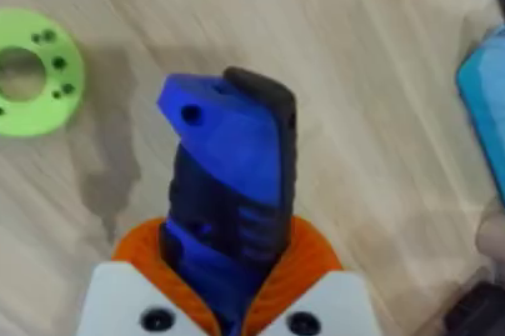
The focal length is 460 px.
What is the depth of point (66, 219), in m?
0.377
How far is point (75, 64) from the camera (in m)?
0.327
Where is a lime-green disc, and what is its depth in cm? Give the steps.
Pixel: (4, 29)
Opposite edges: (14, 9), (14, 135)
Size in the image = 135 - 9 = 126 px
Physical size ≈ 8.5 cm
Depth = focal length * physical size / size in the image = 460 * 8.5 / 126 = 31.0 cm
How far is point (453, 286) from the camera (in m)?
0.570
